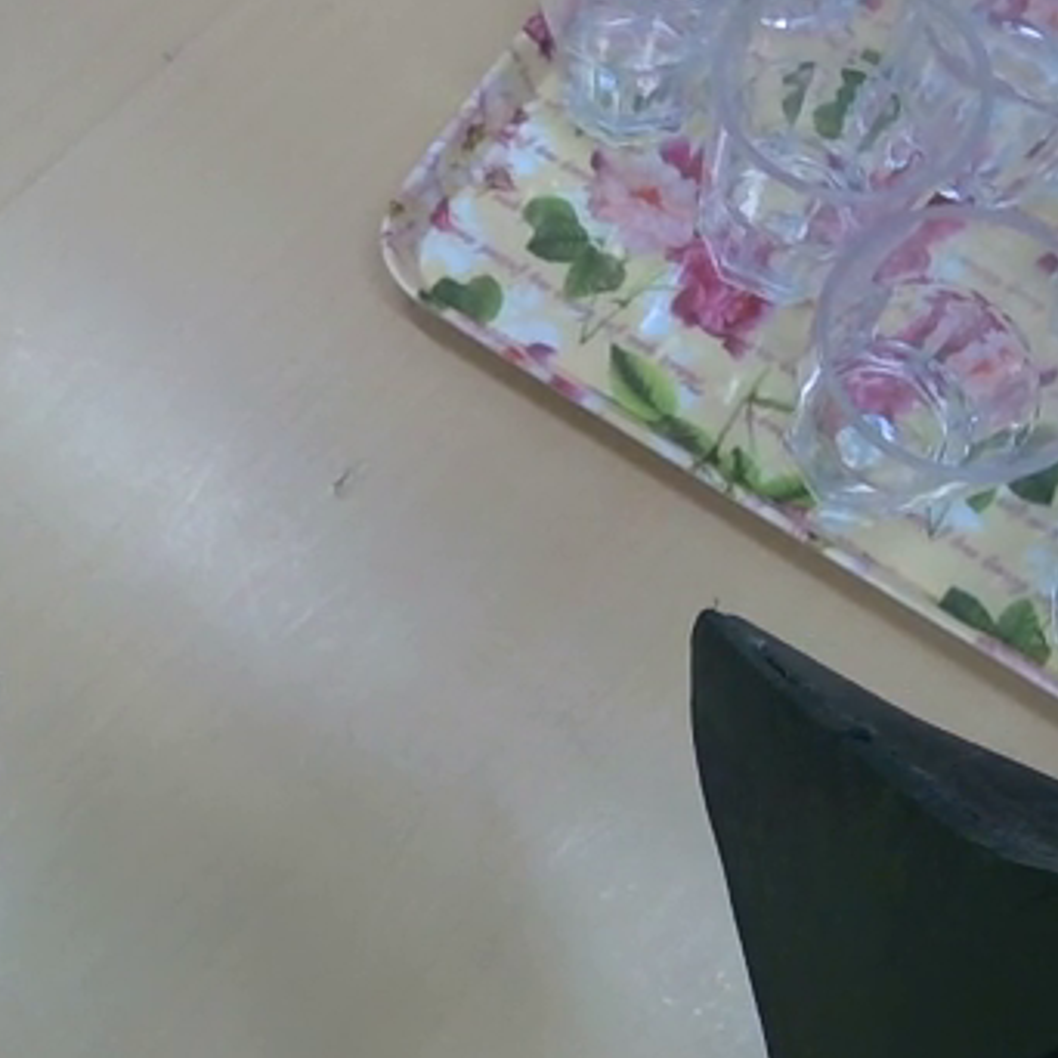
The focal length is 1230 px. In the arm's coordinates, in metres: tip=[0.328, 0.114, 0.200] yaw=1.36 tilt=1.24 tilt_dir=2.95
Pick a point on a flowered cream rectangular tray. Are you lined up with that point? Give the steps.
Flowered cream rectangular tray: at (533, 236)
Going straight down, the gripper lands at: (386, 810)
Offset right in the image ≈ 0.045 m
Offset up in the image ≈ 0.160 m
Image right, in the arm's axes = (cos(yaw), sin(yaw)) = (cos(1.36), sin(1.36)) = (0.209, 0.978)
Image up, in the arm's axes = (-sin(yaw), cos(yaw)) = (-0.978, 0.209)
Move = offset right × image right + offset up × image up = 0.045 × (0.209, 0.978) + 0.160 × (-0.978, 0.209) = (-0.147, 0.077) m
Target = tip + move = (0.328, 0.114) + (-0.147, 0.077) = (0.181, 0.191) m
Length of the move = √((-0.147)² + 0.077²) = 0.166 m
Lined up (within 0.02 m)? 0.166 ≥ 0.02, so no
